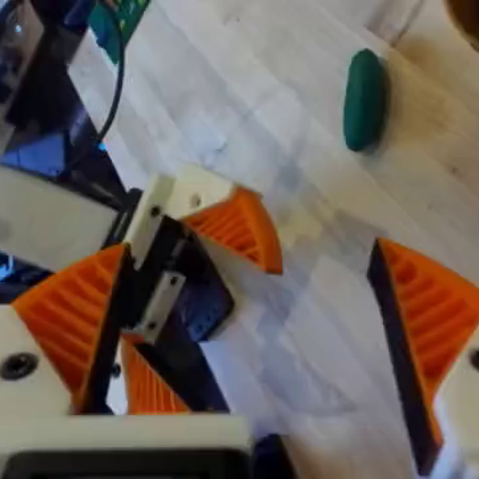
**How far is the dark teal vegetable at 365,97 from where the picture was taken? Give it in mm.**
409 mm

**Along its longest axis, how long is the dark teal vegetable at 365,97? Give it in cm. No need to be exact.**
9 cm

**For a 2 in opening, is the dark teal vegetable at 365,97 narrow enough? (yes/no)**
yes

